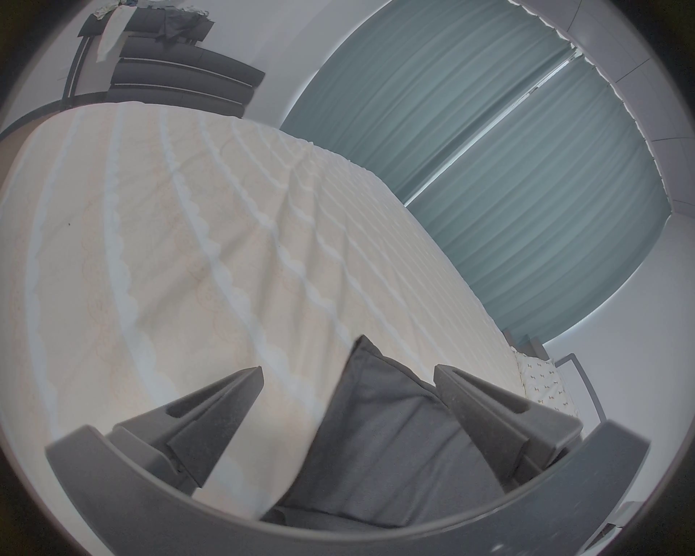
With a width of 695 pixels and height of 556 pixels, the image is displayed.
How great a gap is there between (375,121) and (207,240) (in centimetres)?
170.9

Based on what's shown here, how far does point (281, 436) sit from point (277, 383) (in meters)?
0.037

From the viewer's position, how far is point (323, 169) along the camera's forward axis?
1.559ft

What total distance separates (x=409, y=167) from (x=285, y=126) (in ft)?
4.594

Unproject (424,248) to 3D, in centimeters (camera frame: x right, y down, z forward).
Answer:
(31.5, -12.0, 72.8)

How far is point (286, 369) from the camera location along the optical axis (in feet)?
0.426

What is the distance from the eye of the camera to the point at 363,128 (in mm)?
1315

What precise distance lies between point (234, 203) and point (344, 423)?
0.248 metres

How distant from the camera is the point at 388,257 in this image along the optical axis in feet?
1.299

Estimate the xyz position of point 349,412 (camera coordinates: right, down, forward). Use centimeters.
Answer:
(0.2, 10.9, 13.2)

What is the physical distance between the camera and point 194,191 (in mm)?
160

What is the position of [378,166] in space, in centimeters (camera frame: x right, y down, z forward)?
(25.3, -91.1, 138.5)

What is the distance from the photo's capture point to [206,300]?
4.65 inches

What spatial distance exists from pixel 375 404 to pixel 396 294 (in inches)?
7.84

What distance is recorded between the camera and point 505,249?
116.2cm

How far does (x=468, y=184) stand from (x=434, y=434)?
1523 mm

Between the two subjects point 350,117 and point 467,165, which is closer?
point 467,165

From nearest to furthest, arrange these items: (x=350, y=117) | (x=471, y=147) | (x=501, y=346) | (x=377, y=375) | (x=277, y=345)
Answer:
(x=277, y=345)
(x=377, y=375)
(x=501, y=346)
(x=471, y=147)
(x=350, y=117)

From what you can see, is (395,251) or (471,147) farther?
(471,147)

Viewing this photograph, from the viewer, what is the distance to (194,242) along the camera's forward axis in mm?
133

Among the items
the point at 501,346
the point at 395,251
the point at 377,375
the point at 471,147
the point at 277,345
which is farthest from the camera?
the point at 471,147

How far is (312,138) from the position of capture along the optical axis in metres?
1.532

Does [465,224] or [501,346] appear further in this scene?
[465,224]
